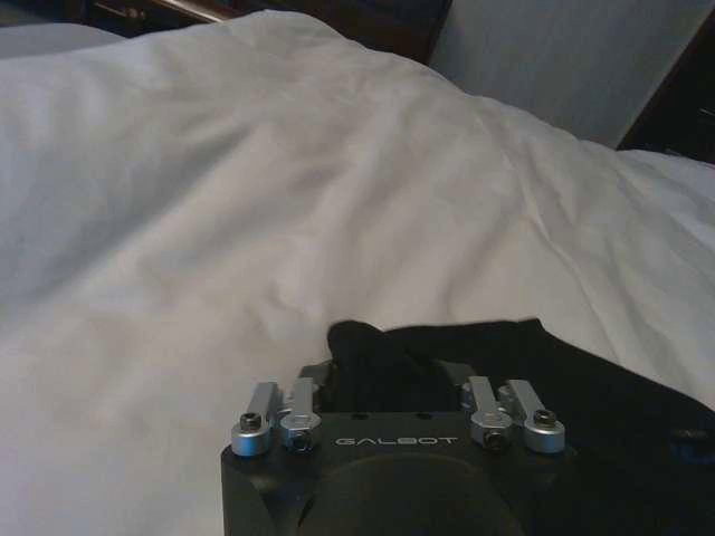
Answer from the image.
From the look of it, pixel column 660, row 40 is 276 cm from the camera.
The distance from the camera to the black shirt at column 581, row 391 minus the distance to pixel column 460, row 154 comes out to -31 cm.
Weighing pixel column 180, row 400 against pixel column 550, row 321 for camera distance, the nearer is pixel column 180, row 400.
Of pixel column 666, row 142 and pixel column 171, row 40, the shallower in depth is pixel column 171, row 40.
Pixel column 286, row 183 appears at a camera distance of 33 cm.
